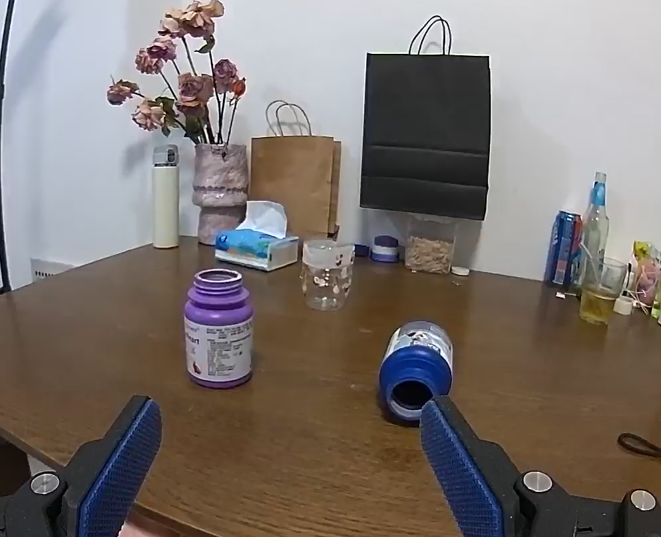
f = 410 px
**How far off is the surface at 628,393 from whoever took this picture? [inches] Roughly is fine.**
Roughly 15 inches.

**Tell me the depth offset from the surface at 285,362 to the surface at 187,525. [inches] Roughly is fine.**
Roughly -9 inches.

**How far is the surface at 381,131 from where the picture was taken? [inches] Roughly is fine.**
Roughly 31 inches.

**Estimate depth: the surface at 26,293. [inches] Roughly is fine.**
Roughly 21 inches.

